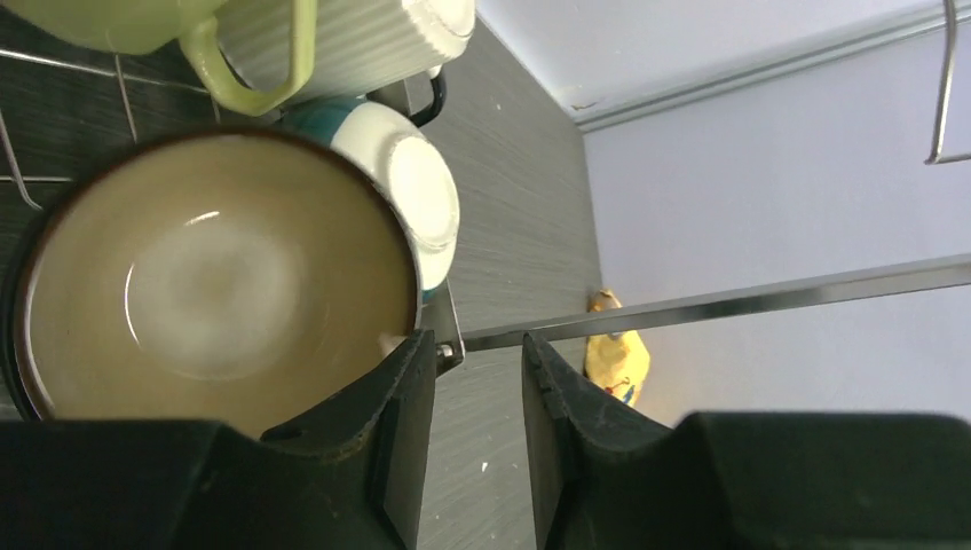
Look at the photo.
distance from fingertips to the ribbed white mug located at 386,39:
13.2 cm
